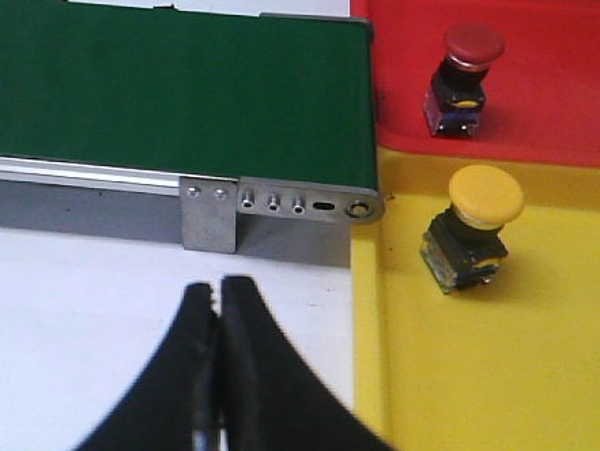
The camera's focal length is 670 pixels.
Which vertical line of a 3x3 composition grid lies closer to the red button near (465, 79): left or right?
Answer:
right
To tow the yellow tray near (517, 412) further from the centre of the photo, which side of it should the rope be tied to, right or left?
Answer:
right
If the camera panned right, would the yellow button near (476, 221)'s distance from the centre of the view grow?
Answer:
no
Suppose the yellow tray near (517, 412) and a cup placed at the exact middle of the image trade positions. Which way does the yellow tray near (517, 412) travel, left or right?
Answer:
left
